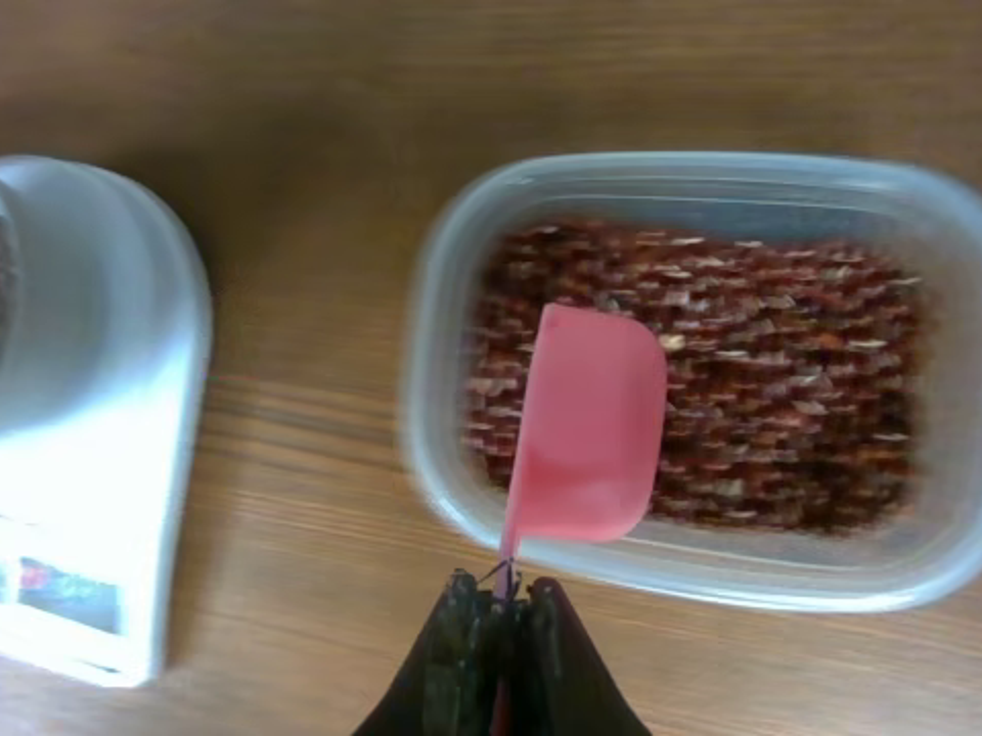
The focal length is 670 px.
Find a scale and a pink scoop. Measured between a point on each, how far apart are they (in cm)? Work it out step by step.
Scale: at (27, 518), depth: about 29.4 cm
Pink scoop: at (596, 385), depth: about 12.2 cm
Gap in the image plane: about 24.2 cm
Depth gap = 29.4 - 12.2 = 17.2 cm
Total distance = sqrt(gap in the image plane^2 + depth gap^2) = sqrt(24.2^2 + 17.2^2) = 29.7 cm
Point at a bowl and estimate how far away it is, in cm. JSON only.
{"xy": [774, 197], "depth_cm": 18.2}
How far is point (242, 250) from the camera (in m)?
0.307
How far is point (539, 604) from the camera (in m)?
0.080
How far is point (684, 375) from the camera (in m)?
0.208
